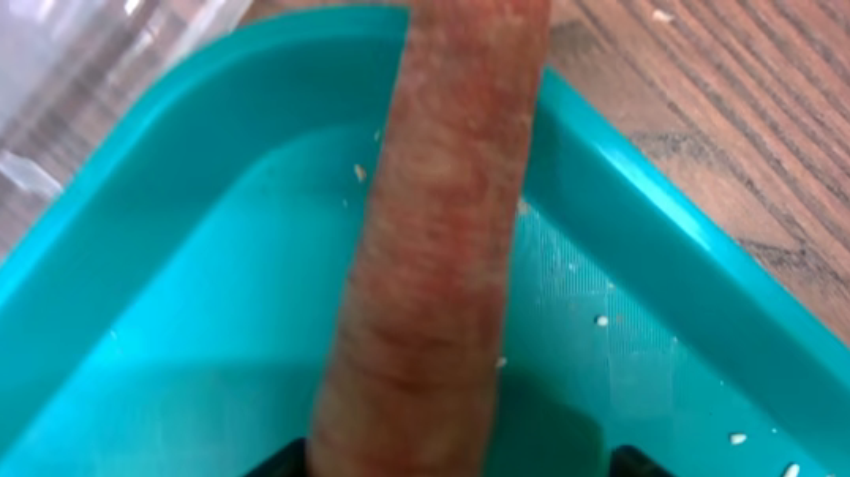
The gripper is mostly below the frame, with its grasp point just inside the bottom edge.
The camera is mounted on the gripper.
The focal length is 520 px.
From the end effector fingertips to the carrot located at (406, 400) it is 2.3cm.
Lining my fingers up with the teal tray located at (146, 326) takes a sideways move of 6.0cm to the left.
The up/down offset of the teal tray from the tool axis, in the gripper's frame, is 2.2cm up.
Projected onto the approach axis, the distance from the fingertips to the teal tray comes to 1.4cm.
